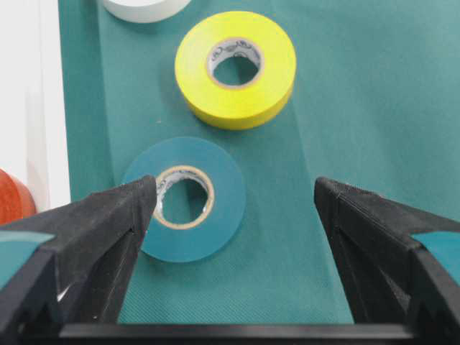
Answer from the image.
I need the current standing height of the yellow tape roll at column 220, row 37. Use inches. 0.8 in.
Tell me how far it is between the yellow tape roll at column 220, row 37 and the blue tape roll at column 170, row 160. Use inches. 3.4 in.
